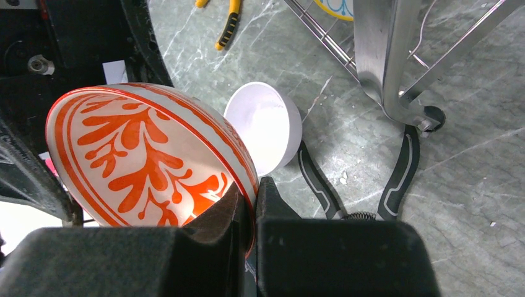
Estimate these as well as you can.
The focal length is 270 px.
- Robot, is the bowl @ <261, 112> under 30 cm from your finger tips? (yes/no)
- yes
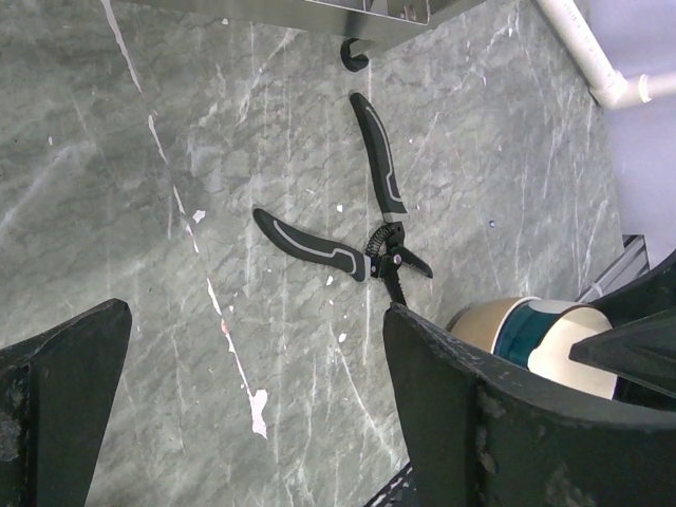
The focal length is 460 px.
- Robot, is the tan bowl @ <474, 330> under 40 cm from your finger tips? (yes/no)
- yes
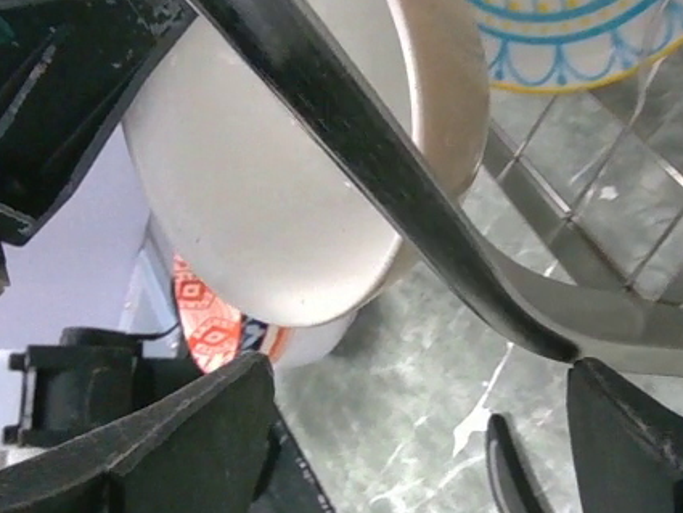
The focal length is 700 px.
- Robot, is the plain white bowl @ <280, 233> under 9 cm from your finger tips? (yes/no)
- yes
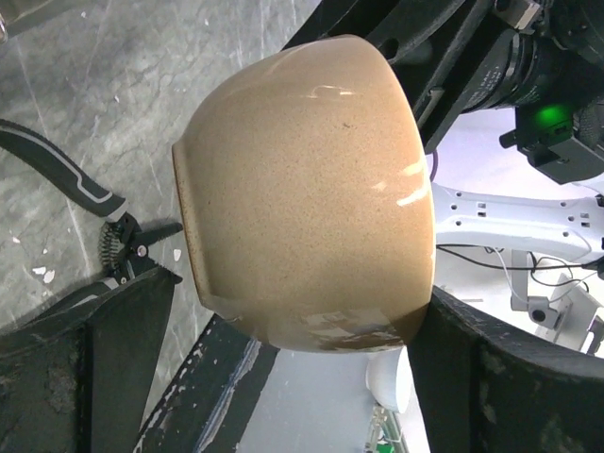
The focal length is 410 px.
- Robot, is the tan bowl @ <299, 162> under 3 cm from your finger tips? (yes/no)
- no
